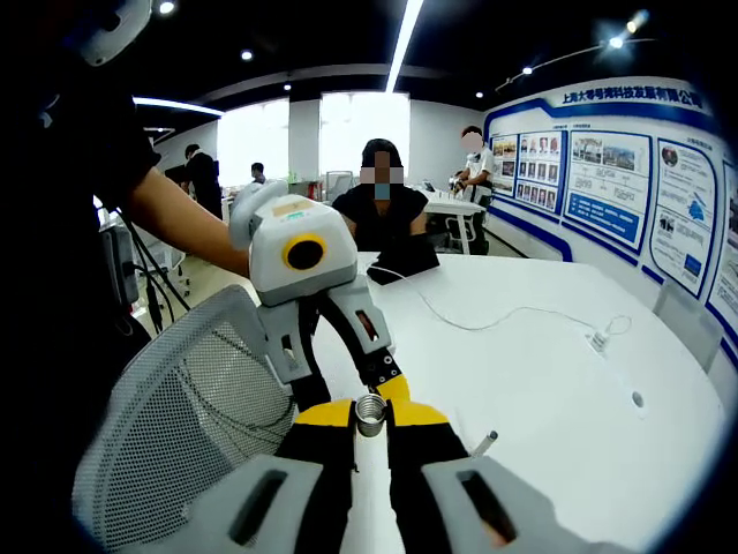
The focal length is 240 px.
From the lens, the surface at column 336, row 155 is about 13 ft away.
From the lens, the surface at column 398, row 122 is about 12 ft away.
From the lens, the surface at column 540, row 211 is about 9 ft away.
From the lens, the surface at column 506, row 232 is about 12 ft away.
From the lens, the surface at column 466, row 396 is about 1 ft away.
